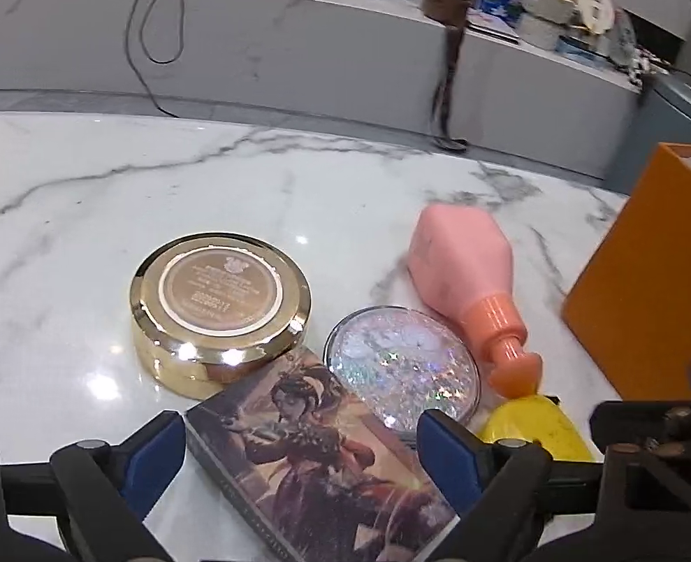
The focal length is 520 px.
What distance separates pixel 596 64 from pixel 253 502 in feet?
4.962

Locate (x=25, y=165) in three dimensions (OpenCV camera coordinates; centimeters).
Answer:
(-20.7, -7.7, 28.9)

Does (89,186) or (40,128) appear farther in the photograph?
(40,128)

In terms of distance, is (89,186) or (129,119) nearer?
(89,186)

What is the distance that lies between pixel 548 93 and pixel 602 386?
1203mm

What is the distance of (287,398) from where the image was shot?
0.601ft

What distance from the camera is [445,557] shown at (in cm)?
6.4

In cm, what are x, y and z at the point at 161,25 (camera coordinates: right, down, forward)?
(-43.0, -61.9, 109.3)

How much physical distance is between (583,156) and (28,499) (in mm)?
1549

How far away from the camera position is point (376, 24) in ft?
3.693

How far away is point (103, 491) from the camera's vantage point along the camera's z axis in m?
0.075

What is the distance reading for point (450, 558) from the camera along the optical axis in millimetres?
63

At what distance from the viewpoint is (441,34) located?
114.3 centimetres

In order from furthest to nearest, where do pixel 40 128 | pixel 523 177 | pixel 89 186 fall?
pixel 523 177
pixel 40 128
pixel 89 186

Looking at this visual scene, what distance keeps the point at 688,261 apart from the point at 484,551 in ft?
0.671

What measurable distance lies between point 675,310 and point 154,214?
27.9 cm

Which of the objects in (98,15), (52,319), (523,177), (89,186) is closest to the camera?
(52,319)

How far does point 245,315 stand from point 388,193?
16.8 centimetres

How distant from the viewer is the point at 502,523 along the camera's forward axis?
0.236ft

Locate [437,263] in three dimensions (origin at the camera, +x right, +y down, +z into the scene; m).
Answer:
(0.044, -0.008, 0.250)

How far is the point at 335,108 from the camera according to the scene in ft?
4.186

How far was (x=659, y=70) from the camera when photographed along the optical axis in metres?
1.255
